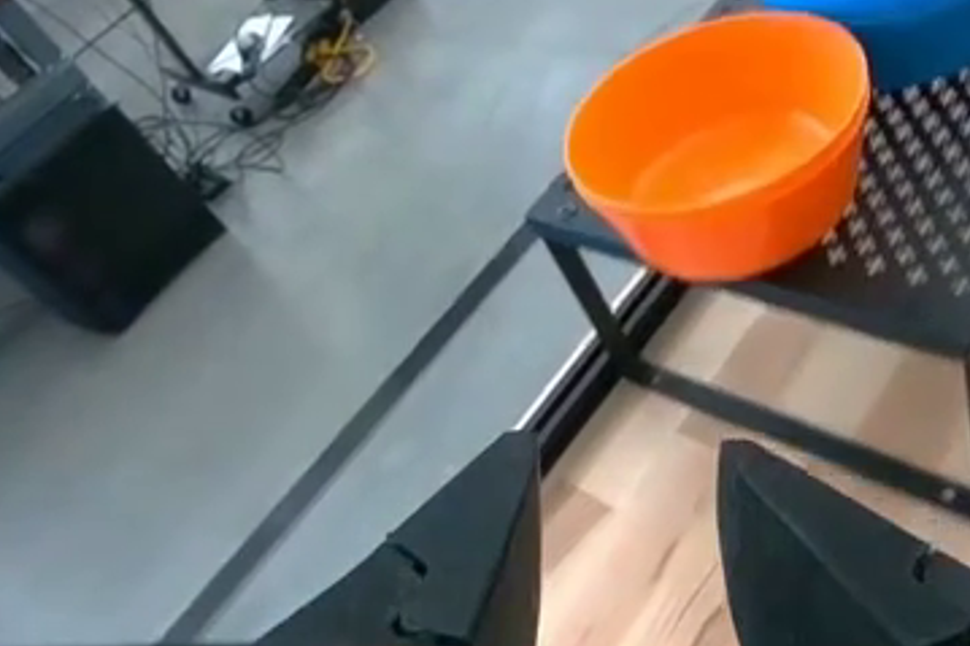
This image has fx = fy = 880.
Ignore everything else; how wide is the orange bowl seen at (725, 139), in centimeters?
10.9
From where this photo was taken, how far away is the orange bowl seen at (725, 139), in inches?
15.2
